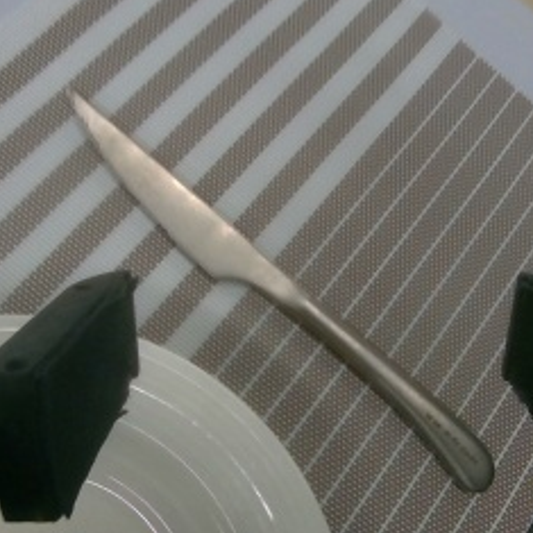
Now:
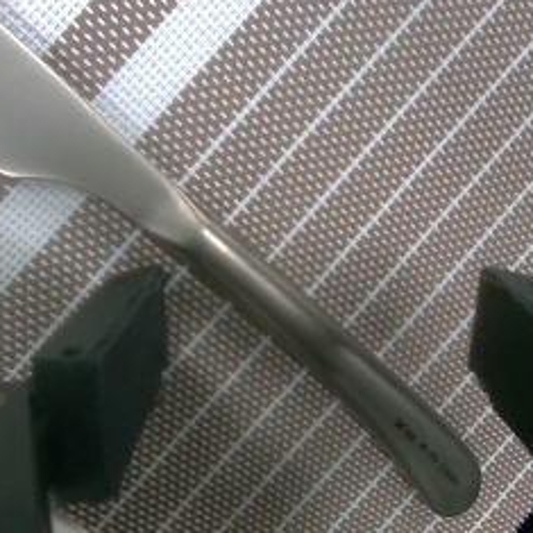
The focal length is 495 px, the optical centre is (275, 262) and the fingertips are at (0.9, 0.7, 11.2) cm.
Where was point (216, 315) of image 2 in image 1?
[314, 351]
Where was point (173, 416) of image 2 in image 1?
[293, 414]
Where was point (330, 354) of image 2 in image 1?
[382, 375]
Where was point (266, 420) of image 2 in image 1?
[347, 419]
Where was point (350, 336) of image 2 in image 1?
[393, 364]
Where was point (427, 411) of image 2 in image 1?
[452, 416]
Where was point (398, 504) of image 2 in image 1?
[441, 487]
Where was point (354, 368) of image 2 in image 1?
[399, 384]
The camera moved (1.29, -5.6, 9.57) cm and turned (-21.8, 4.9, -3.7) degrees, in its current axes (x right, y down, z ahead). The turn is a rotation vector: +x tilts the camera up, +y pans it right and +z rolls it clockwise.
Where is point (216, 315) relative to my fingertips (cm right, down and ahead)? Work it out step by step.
Match in image 1: (314, 351)
Lens distortion: small
Without the rotation = (314, 351) rotated by (21.8, -4.9, 3.7) degrees = (272, 161)
Shift in y = 161 - 315 = -154 px
Pixels from centre = 161 - 262 = -101 px
Depth = (focal length * move down - pixels from centre * move ahead) / shift = (495 * (-5.6) - (-101) * 9.57) / (-154) = (-2772 - (-966.57)) / (-154) = -1805.43 / (-154) = 11.7 cm
Right of the camera = (x - centre x) * depth / focal length = (216 - 275) * 11.7 / 495 = -1.4 cm
Down from the camera = (y - centre y) * depth / focal length = (315 - 262) * 11.7 / 495 = 1.3 cm
Offset = (right, down, depth) - fingertips = (-1.4, 1.3, 11.7) - (0.9, 0.7, 11.2) = (-2.3, 0.6, 0.5) cm
If I closed now, would that point be between the fingertips? maybe
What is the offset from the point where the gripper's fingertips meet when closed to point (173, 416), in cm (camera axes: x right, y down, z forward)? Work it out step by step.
Match in image 1: (293, 414)
Lens distortion: small
Without the rotation = (293, 414) rotated by (21.8, -4.9, 3.7) degrees = (247, 221)
Shift in y = 221 - 416 = -195 px
Pixels from centre = 221 - 262 = -41 px
Depth = (focal length * move down - pixels from centre * move ahead) / shift = (495 * (-5.6) - (-41) * 9.57) / (-195) = (-2772 - (-392.37)) / (-195) = -2379.63 / (-195) = 12.2 cm
Right of the camera = (x - centre x) * depth / focal length = (173 - 275) * 12.2 / 495 = -2.5 cm
Down from the camera = (y - centre y) * depth / focal length = (416 - 262) * 12.2 / 495 = 3.8 cm
Offset = (right, down, depth) - fingertips = (-2.5, 3.8, 12.2) - (0.9, 0.7, 11.2) = (-3.4, 3.1, 1.0) cm
If I closed now, would that point be between the fingertips? no
